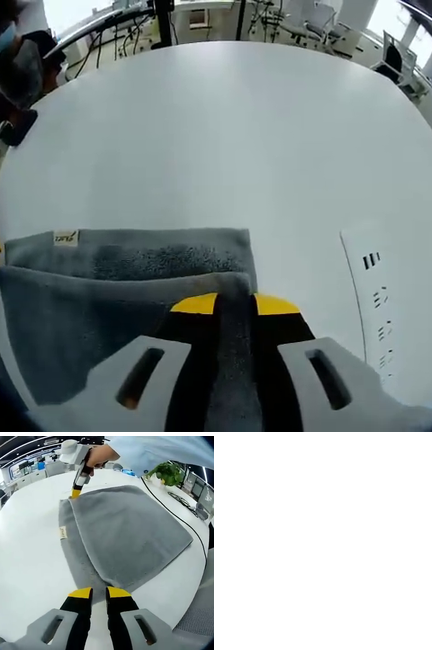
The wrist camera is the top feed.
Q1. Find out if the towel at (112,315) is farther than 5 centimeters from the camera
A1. yep

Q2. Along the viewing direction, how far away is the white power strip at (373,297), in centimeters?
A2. 12.2 centimeters

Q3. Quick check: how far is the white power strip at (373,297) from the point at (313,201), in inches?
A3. 4.6 inches

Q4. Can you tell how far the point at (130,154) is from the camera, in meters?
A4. 0.176 meters

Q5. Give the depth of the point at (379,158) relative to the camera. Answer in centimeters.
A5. 17.8 centimeters

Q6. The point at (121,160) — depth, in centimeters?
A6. 17.4 centimeters

